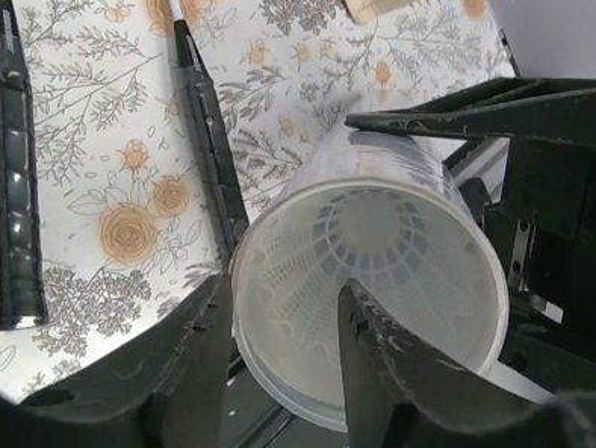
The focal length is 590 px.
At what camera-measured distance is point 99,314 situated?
390mm

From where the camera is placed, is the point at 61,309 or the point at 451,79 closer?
the point at 61,309

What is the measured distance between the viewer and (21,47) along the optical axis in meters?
0.35

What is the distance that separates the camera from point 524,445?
43 millimetres

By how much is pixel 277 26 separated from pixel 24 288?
28.8cm

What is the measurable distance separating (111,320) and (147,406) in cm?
34.3

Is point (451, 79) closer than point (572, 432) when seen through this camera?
No

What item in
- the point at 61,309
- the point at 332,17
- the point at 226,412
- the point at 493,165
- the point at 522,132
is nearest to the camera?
the point at 522,132

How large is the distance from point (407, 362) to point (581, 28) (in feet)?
2.28

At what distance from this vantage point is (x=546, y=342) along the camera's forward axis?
0.692 ft

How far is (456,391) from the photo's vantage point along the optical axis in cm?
7.9

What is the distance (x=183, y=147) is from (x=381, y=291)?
11.28 inches

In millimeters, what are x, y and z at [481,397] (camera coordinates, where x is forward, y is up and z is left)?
(76, -22, -24)

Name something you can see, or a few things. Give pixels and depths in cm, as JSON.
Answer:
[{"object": "white shuttlecock", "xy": [327, 270], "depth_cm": 17.5}]

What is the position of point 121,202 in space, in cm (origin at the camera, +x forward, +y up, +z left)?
(40.3, 1.5, 12.1)

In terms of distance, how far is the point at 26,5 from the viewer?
37.3 cm

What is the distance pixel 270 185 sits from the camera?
476mm

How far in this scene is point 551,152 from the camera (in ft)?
0.79
